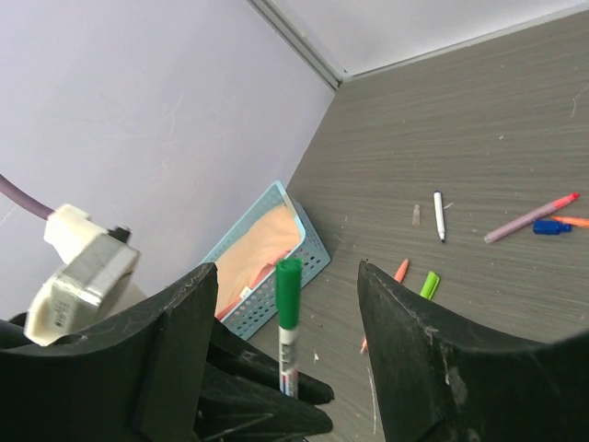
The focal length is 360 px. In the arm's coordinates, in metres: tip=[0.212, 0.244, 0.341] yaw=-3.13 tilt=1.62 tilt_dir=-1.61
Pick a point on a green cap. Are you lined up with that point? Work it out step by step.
Green cap: pixel (287, 290)
Where the gripper would land if it went straight down: (540, 430)
Gap right in the image ≈ -0.014 m
Gap up in the image ≈ 0.005 m
Image right, in the arm's axes = (cos(yaw), sin(yaw)) = (cos(-3.13), sin(-3.13)) = (-1.000, -0.012)
Image up, in the arm's axes = (-sin(yaw), cos(yaw)) = (0.012, -1.000)
Move = gap right · image right + gap up · image up = -0.014 · (-1.000, -0.012) + 0.005 · (0.012, -1.000) = (0.014, -0.005) m
New position = tip + move = (0.212, 0.244) + (0.014, -0.005) = (0.226, 0.239) m
Distance to move = √(0.014² + (-0.005)²) = 0.015 m
Lined up (within 0.02 m)? 0.015 < 0.02, so yes
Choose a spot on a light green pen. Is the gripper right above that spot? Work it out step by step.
Light green pen: pixel (430, 284)
Where the gripper would land if it went straight down: (540, 430)
Gap right in the image ≈ -0.049 m
Gap up in the image ≈ 0.174 m
Image right, in the arm's axes = (cos(yaw), sin(yaw)) = (cos(-3.13), sin(-3.13)) = (-1.000, -0.012)
Image up, in the arm's axes = (-sin(yaw), cos(yaw)) = (0.012, -1.000)
Move = gap right · image right + gap up · image up = -0.049 · (-1.000, -0.012) + 0.174 · (0.012, -1.000) = (0.051, -0.173) m
New position = tip + move = (0.212, 0.244) + (0.051, -0.173) = (0.263, 0.071) m
Distance to move = √(0.051² + (-0.173)²) = 0.180 m
Lined up (within 0.02 m)? 0.180 ≥ 0.02, so no
